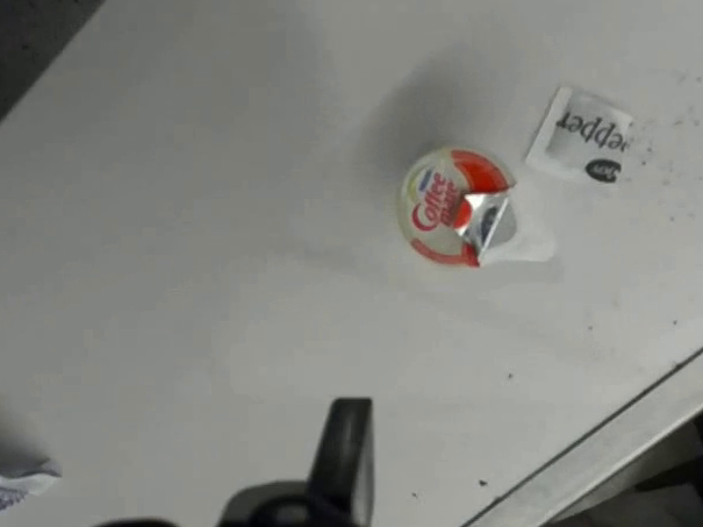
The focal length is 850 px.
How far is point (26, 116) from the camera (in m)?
0.268
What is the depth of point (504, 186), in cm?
24.2
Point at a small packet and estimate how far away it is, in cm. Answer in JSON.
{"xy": [581, 142], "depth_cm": 26.1}
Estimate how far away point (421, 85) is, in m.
0.258
